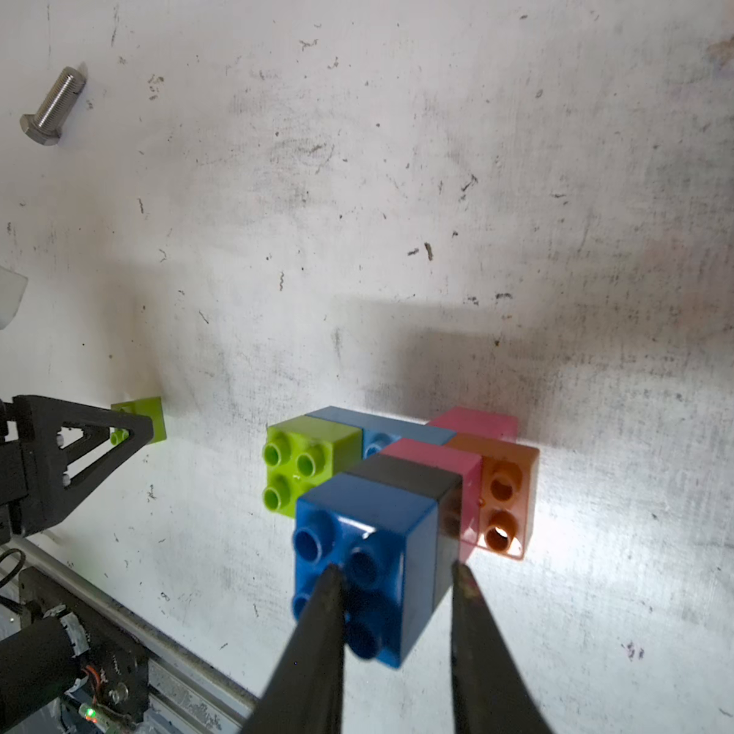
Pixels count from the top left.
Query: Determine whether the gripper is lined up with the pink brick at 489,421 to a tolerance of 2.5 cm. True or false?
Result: false
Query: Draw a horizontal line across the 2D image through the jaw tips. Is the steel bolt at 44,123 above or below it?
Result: above
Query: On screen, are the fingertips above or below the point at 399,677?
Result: above
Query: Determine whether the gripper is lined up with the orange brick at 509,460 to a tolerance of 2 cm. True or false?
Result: false
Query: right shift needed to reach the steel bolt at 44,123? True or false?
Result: false
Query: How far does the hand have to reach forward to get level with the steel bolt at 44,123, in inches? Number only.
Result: 12.4
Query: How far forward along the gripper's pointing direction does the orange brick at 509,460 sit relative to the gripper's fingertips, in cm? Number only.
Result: 5.6
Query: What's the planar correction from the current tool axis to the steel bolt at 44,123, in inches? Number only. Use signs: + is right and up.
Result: [-11.5, 3.9]
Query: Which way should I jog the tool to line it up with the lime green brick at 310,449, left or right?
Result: left
